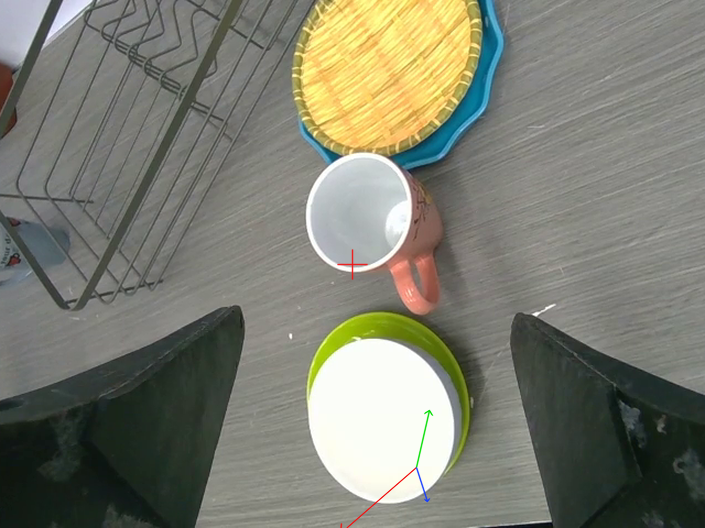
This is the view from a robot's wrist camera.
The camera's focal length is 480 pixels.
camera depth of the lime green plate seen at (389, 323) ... 40.2 cm.
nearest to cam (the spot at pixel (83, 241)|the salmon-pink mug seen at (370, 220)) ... The salmon-pink mug seen at (370, 220).
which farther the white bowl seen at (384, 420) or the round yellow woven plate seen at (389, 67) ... The round yellow woven plate.
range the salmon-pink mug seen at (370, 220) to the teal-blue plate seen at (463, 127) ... 10.5 cm.
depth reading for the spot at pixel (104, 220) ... 62.9 cm.
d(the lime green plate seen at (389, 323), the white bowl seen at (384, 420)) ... 8.6 cm.
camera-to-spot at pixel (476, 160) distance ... 38.7 cm.
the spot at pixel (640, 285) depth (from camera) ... 32.2 cm.
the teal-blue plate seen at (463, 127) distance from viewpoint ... 36.7 cm.
